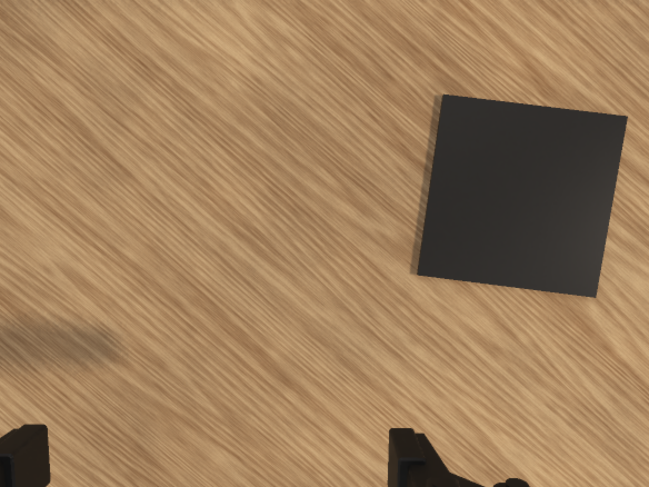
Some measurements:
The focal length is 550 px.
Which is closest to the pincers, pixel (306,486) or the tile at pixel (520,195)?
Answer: pixel (306,486)
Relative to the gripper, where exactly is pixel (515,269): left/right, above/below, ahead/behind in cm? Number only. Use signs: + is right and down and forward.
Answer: [+11, -3, +10]
